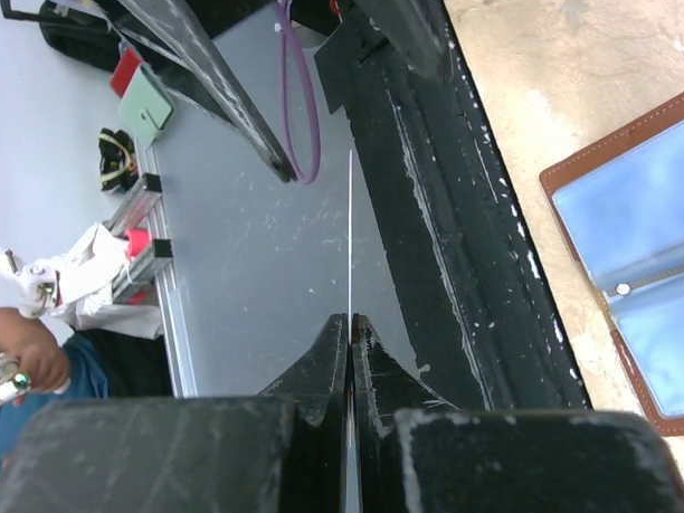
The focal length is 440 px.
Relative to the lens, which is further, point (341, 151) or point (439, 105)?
point (341, 151)

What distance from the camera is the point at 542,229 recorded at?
0.876 feet

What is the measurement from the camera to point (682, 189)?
0.672 feet

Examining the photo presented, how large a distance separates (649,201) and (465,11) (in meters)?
0.18

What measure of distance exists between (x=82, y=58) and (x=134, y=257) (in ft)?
7.34

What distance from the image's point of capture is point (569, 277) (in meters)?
0.26

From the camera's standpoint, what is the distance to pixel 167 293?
65.9 centimetres

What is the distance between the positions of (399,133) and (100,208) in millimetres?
2362

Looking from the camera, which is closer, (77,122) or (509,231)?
(509,231)

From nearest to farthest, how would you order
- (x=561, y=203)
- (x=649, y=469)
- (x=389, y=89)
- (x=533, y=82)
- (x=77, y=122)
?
(x=649, y=469), (x=561, y=203), (x=533, y=82), (x=389, y=89), (x=77, y=122)

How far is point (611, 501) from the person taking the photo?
0.092ft

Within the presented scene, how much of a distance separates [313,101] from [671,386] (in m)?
0.35

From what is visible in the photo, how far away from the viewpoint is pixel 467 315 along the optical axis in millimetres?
301

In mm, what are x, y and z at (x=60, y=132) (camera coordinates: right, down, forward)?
(-1435, -633, 2282)

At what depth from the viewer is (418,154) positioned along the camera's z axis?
331mm

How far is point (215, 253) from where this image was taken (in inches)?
21.99

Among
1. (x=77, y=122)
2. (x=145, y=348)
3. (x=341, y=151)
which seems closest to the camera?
(x=341, y=151)

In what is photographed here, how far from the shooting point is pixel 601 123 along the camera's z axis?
242 millimetres

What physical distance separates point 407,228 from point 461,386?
4.76 inches

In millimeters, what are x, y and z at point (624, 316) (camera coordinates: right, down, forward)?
(149, 32, 225)

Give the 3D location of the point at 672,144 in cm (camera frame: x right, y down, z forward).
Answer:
(16.1, -5.5, 20.8)

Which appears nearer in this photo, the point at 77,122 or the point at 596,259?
the point at 596,259

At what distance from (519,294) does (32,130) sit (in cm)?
260.8
